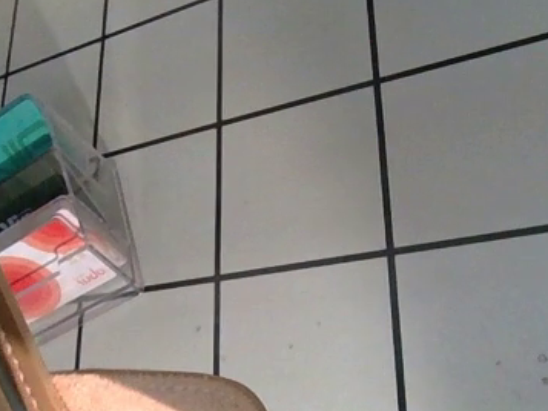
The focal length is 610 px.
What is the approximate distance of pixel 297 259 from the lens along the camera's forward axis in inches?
12.90

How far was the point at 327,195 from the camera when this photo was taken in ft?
1.097

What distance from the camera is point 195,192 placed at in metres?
0.373

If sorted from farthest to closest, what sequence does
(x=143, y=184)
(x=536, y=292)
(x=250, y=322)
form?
(x=143, y=184), (x=250, y=322), (x=536, y=292)

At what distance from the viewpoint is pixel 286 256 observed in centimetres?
33.1

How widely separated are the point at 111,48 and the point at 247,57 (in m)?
0.120

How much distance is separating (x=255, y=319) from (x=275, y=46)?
0.171 metres

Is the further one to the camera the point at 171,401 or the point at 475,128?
the point at 475,128

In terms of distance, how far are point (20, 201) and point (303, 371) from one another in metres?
0.194

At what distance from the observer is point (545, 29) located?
0.317 meters

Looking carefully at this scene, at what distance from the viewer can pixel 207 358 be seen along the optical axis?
328mm

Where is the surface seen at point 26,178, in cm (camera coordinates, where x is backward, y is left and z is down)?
(-35.5, 14.6, -1.6)

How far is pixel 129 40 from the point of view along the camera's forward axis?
1.466 ft

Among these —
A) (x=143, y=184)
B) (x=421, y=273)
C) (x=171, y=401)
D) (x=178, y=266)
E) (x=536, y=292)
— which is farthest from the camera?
(x=143, y=184)

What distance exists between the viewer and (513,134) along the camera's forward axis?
30.4cm

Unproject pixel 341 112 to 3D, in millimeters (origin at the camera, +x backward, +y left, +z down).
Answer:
(-350, -38, -51)

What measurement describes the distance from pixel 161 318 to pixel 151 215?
0.068 metres

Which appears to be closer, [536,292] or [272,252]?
[536,292]

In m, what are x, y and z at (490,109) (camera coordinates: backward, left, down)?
(-0.313, -0.108, -0.047)

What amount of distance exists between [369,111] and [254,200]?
3.18 inches

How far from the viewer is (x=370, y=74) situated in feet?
1.151

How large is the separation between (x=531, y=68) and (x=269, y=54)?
152 millimetres

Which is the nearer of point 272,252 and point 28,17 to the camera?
point 272,252
